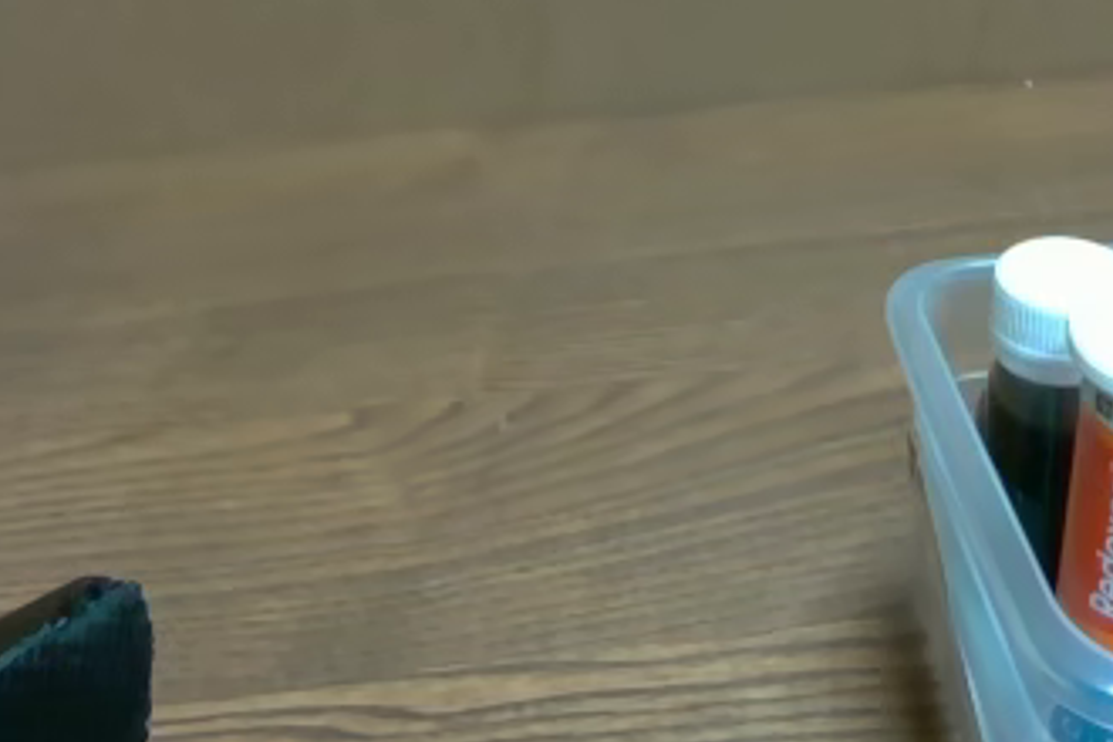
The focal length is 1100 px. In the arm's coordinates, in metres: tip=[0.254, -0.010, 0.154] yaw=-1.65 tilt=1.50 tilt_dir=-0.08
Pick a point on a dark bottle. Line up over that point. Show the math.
Dark bottle: pixel (1057, 268)
Spot straight below the gripper: below the image
Gap right in the image ≈ 0.082 m
Gap up in the image ≈ 0.137 m
Image right, in the arm's axes = (cos(yaw), sin(yaw)) = (cos(-1.65), sin(-1.65)) = (-0.079, -0.997)
Image up, in the arm's axes = (-sin(yaw), cos(yaw)) = (0.997, -0.079)
Move = gap right · image right + gap up · image up = 0.082 · (-0.079, -0.997) + 0.137 · (0.997, -0.079) = (0.130, -0.093) m
New position = tip + move = (0.254, -0.010) + (0.130, -0.093) = (0.384, -0.103) m
Length of the move = √(0.130² + (-0.093)²) = 0.160 m
Already lined up (within 0.02 m)? 0.160 ≥ 0.02, so no
